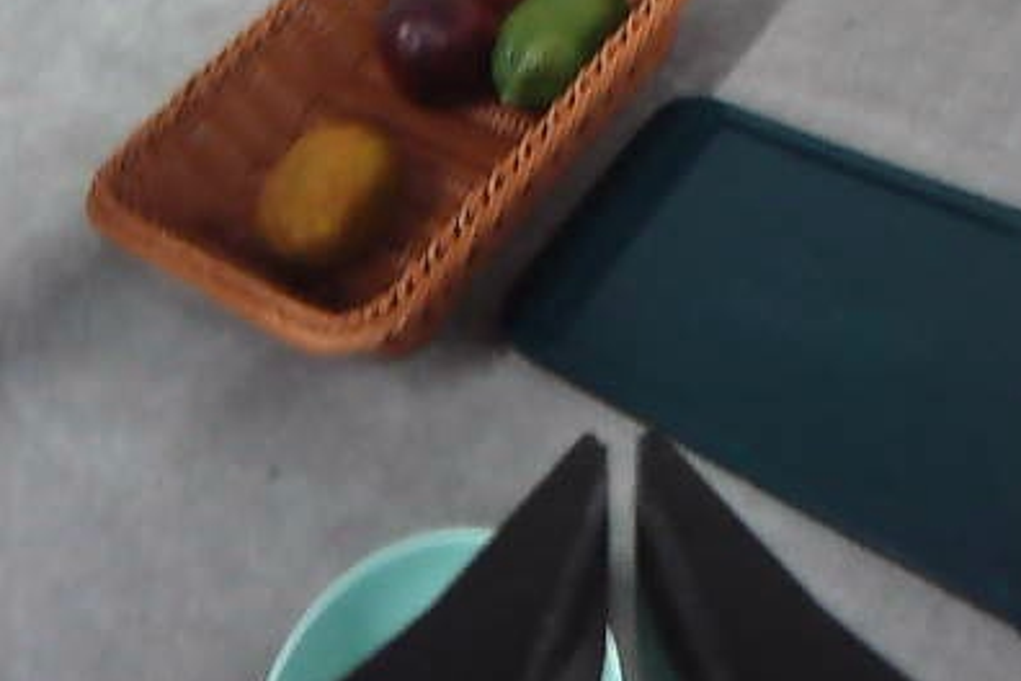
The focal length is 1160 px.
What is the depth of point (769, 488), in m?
0.441
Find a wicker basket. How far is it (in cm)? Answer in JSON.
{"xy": [174, 194], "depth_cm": 56.1}
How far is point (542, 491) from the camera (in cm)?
10.7
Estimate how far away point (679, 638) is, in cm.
9.2
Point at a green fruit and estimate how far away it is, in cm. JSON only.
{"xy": [558, 27], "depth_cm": 54.3}
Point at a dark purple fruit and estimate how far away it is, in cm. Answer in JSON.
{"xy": [437, 29], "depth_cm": 55.3}
